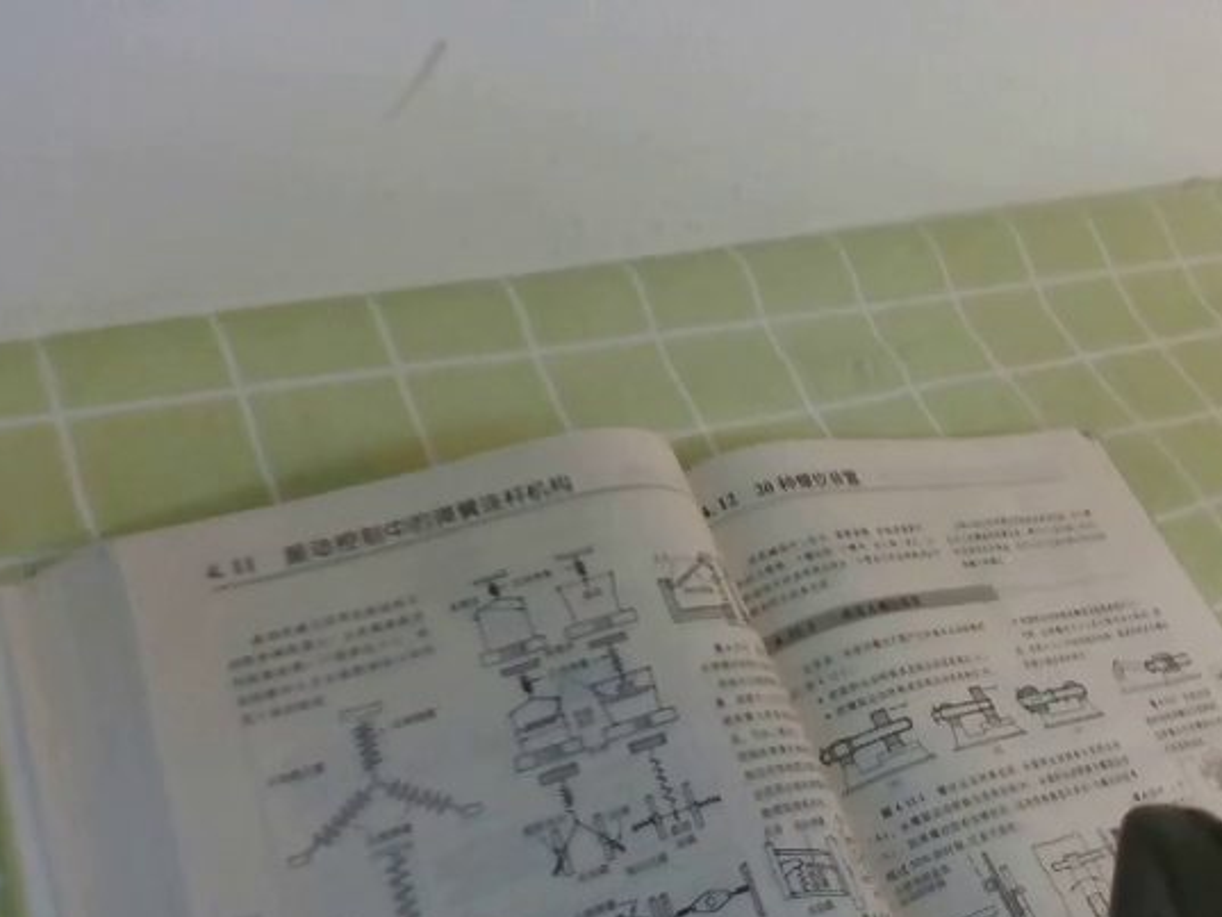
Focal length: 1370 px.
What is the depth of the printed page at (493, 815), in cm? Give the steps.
Actual span ≈ 16.9 cm
Opposite edges: (188, 879), (809, 750)
Span in the image = sqrt((809 - 188)^2 + (879 - 750)^2) = 634 px
Depth = focal length * actual span / span in the image = 1370 * 16.9 / 634 = 36.5 cm
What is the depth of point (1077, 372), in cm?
61.8
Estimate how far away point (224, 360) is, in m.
0.44
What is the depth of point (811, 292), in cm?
58.1
